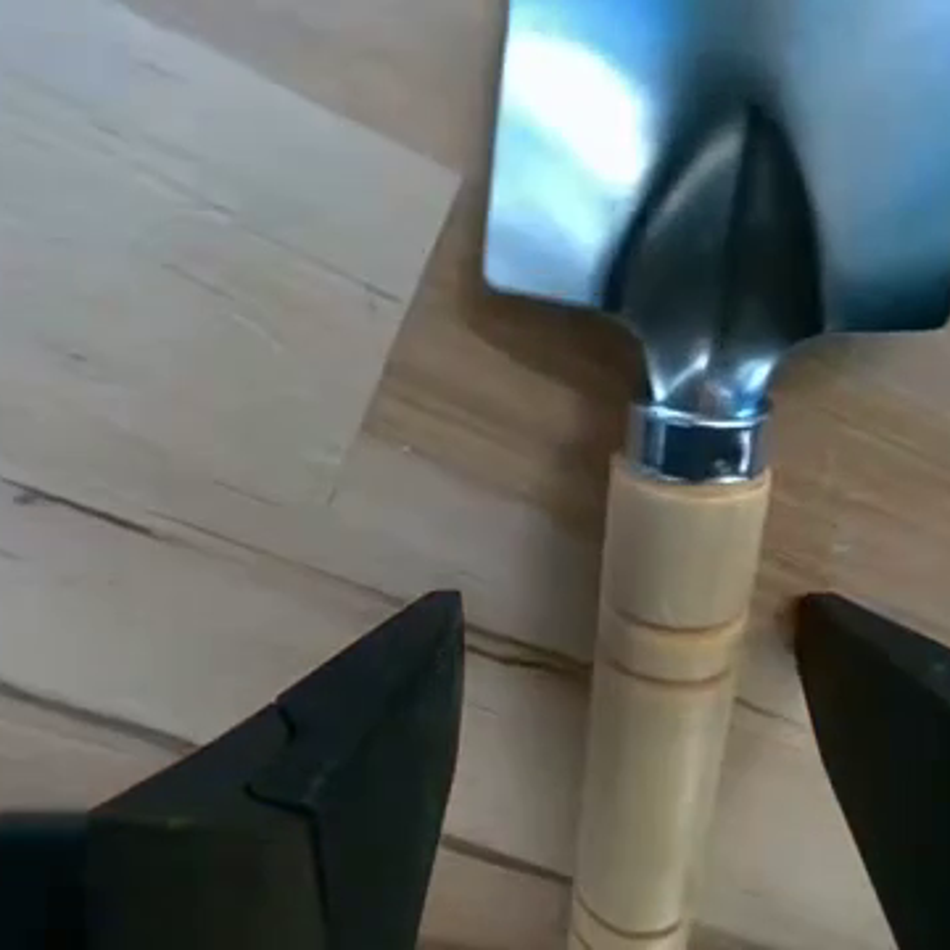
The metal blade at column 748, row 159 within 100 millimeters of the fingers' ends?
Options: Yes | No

Yes

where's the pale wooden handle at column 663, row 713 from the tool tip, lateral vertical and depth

Right 0 millimeters, down 3 millimeters, back 16 millimeters.

